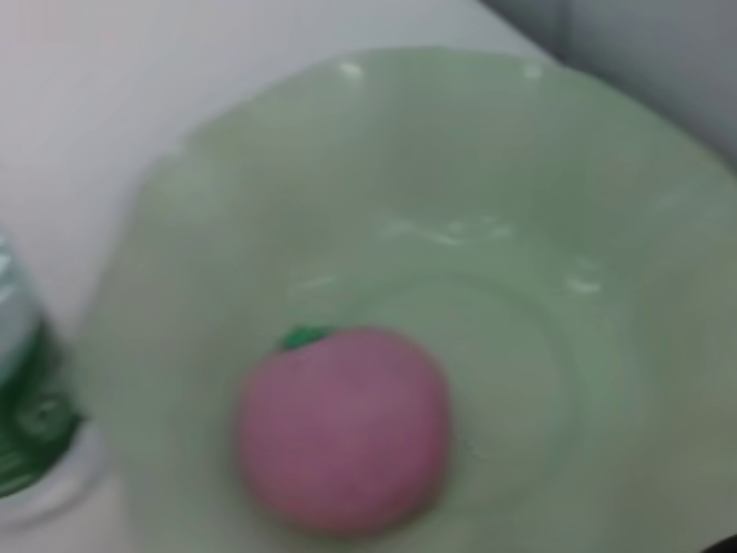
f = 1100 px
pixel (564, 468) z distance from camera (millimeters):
361
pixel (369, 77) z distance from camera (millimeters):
387
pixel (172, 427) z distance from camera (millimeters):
340
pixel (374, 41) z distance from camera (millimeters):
470
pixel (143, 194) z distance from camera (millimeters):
366
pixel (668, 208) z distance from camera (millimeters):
369
